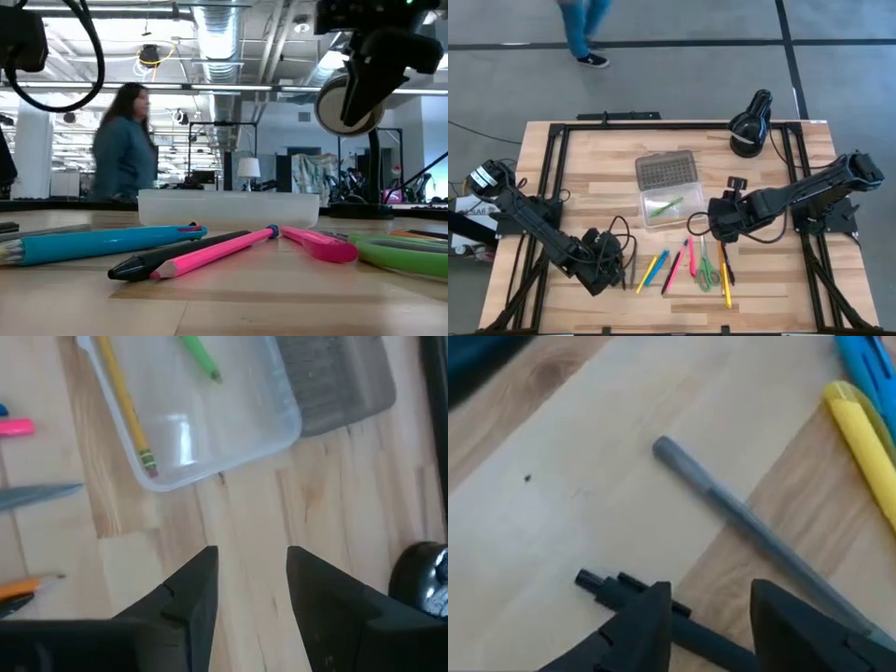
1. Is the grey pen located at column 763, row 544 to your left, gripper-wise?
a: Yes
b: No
b
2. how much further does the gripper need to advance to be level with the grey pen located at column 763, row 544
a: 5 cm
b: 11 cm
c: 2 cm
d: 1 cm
a
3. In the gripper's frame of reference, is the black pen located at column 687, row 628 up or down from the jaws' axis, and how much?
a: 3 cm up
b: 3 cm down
b
